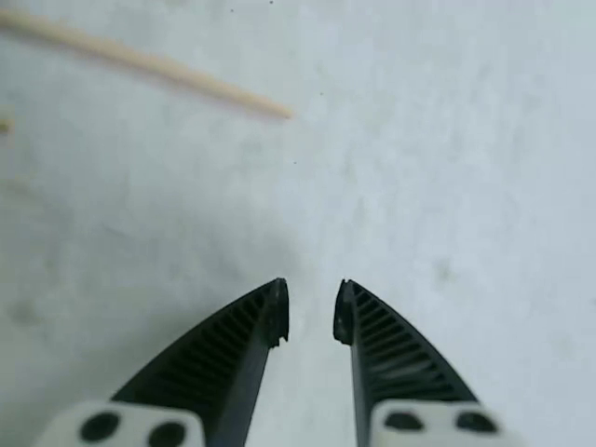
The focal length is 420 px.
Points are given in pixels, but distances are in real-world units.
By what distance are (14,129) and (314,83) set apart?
10.9cm

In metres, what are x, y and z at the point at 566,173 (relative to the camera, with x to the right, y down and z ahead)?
(0.134, -0.026, 0.220)

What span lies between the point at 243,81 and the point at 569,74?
174 millimetres

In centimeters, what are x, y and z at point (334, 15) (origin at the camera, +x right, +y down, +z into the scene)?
(1.1, -8.8, 17.8)

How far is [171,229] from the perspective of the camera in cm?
15.4

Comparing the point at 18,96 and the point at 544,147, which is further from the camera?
the point at 544,147

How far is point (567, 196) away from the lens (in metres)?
0.220

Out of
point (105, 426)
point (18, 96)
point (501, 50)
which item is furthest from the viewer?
point (501, 50)

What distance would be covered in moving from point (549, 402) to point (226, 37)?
9.18 inches

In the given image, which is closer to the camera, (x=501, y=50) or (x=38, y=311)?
(x=38, y=311)

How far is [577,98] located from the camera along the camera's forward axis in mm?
223

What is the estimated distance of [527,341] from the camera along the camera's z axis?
8.37 inches

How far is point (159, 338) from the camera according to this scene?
151 millimetres

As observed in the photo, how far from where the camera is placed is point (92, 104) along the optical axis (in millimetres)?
147

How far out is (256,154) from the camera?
0.538 ft

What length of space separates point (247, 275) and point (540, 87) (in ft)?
0.577

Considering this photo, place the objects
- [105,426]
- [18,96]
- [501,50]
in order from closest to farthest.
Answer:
[105,426]
[18,96]
[501,50]

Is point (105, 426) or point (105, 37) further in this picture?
point (105, 37)

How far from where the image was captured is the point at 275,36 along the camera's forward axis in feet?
0.553

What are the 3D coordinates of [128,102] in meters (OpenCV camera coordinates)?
(-0.065, -0.043, 0.151)

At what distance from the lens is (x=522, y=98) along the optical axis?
211 millimetres

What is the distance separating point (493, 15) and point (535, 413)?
201 millimetres

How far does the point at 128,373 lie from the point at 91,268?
39 millimetres
